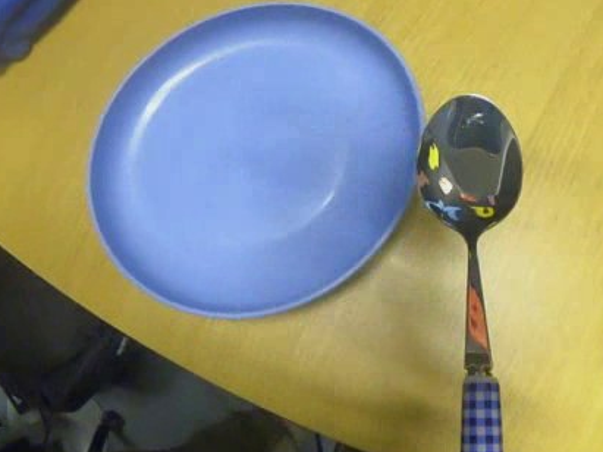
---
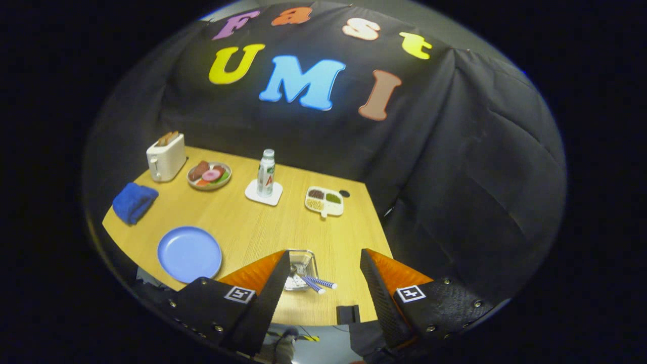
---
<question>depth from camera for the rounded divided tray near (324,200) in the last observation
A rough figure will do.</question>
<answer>0.68 metres</answer>
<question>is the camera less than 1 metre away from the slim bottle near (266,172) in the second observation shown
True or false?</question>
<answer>true</answer>
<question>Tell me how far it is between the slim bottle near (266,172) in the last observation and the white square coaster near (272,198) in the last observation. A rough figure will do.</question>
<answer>0.13 metres</answer>
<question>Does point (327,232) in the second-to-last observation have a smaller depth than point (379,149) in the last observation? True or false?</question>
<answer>true</answer>
